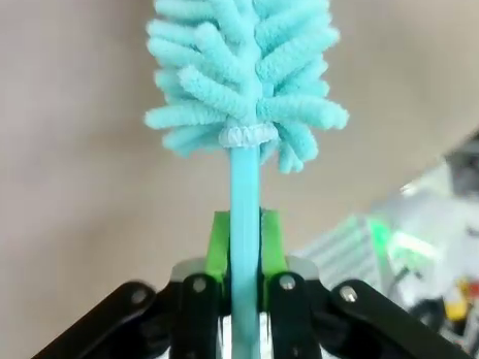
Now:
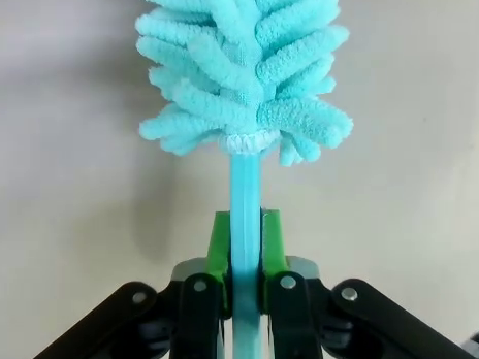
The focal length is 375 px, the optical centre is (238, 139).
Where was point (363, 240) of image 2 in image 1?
[348, 10]
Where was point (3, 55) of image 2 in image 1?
out of view
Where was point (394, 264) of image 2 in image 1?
[379, 33]
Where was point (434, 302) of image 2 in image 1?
[426, 77]
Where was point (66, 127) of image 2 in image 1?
out of view
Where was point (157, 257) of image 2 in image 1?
hidden
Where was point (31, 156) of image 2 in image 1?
out of view
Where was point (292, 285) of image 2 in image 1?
on the gripper
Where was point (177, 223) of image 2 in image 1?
out of view
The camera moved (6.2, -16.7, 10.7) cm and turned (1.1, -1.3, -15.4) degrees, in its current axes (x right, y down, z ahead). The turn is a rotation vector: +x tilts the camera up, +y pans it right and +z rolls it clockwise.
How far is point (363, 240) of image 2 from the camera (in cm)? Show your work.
Match in image 1: (348, 10)
Lens distortion: too large to triangulate
Estimated depth ≈ 25.9 cm
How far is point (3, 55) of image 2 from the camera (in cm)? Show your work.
Match in image 1: out of view, so can't triangulate
Estimated depth ≈ 15.5 cm
